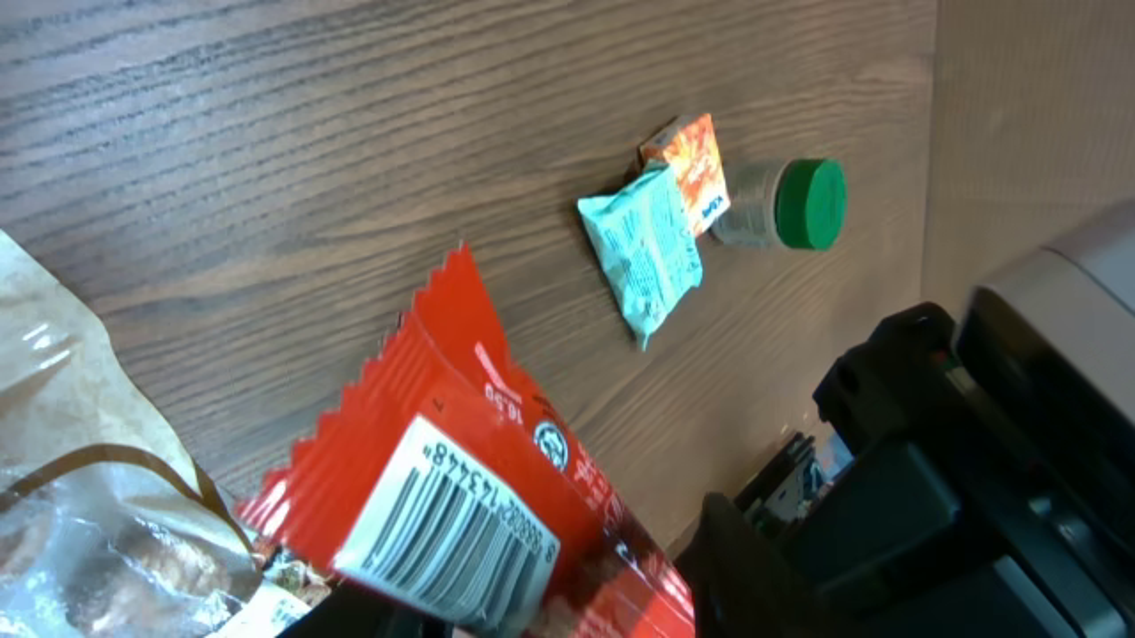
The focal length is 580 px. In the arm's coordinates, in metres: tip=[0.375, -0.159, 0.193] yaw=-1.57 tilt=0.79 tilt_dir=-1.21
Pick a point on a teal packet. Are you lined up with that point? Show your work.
Teal packet: at (635, 224)
Going straight down, the gripper lands at: (236, 326)
Offset right in the image: about 0.220 m
Offset up in the image: about 0.039 m
Image right, in the arm's axes = (cos(yaw), sin(yaw)) = (cos(-1.57), sin(-1.57)) = (0.001, -1.000)
Image up, in the arm's axes = (-sin(yaw), cos(yaw)) = (1.000, 0.001)
Move = offset right * image right + offset up * image up = 0.220 * (0.001, -1.000) + 0.039 * (1.000, 0.001) = (0.039, -0.220) m
New position = tip + move = (0.375, -0.159) + (0.039, -0.220) = (0.414, -0.379) m
Length of the move = sqrt(0.039^2 + (-0.220)^2) = 0.223 m
Lined up (within 0.02 m)? 0.223 >= 0.02, so no
